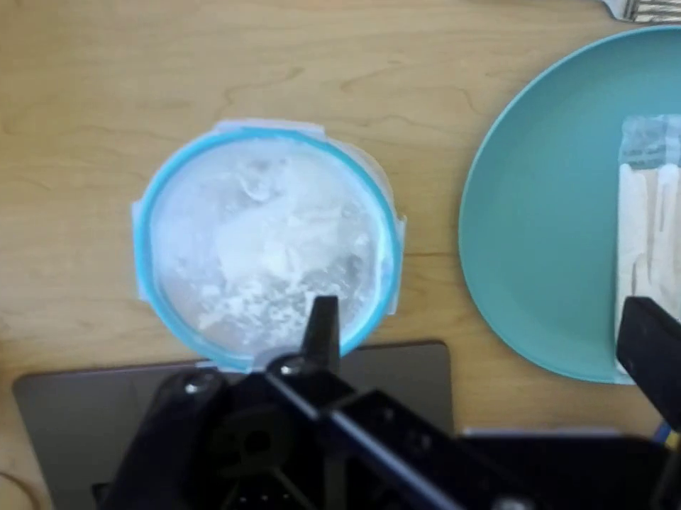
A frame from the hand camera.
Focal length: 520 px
<question>The spot at pixel <40, 303> vs the spot at pixel <206, 224>, which is nearer the lens?</question>
<answer>Out of the spot at pixel <40, 303> and the spot at pixel <206, 224>, closest to the camera is the spot at pixel <206, 224>.</answer>
<question>How far does the camera sit from the spot at pixel <186, 117>?</question>
<answer>The depth of the spot at pixel <186, 117> is 15.1 inches.</answer>
<question>Estimate the distance between the camera and the spot at pixel <32, 275>.</question>
<answer>Seen from the camera, the spot at pixel <32, 275> lies at a depth of 17.0 inches.</answer>
<question>Depth of the spot at pixel <98, 185> from the viewer?</question>
<answer>The camera sees the spot at pixel <98, 185> at a depth of 15.9 inches.</answer>
<question>Please tell me the depth of the spot at pixel <442, 308> as seen from the camera.</question>
<answer>The z-distance from the camera to the spot at pixel <442, 308> is 16.2 inches.</answer>
<question>Could you estimate how far the spot at pixel <471, 273> is from the camera?</question>
<answer>The camera is separated from the spot at pixel <471, 273> by 15.3 inches.</answer>
<question>how far apart the spot at pixel <40, 303> and the spot at pixel <442, 308></question>
<answer>Measured point to point, the spot at pixel <40, 303> and the spot at pixel <442, 308> are 12.7 inches apart.</answer>
